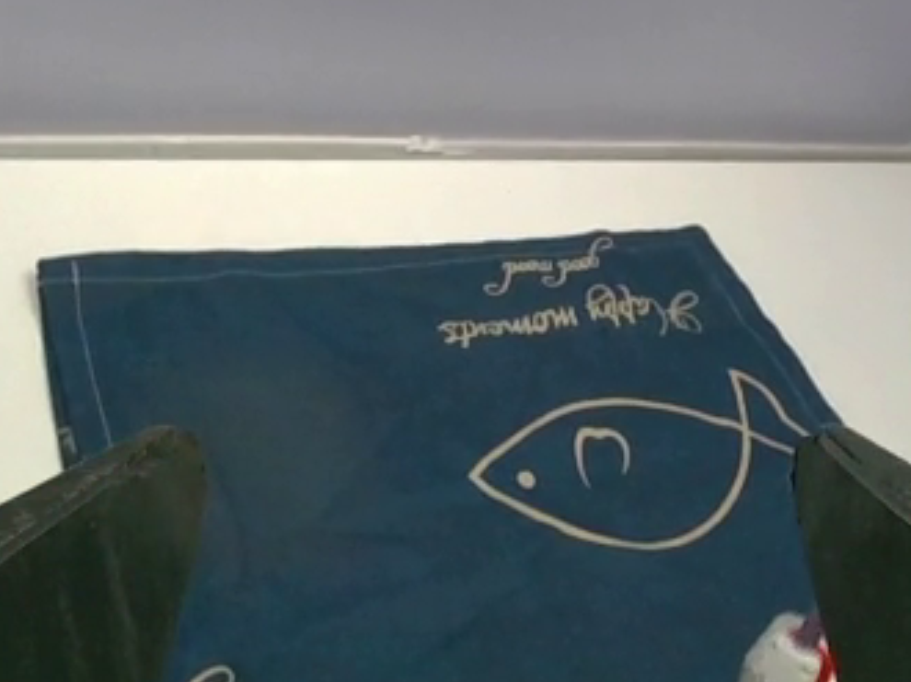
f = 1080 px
jaw tips to the blue cloth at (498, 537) forward along the tool axis: 18.3 cm
lateral move to align with the blue cloth: left: 1.5 cm
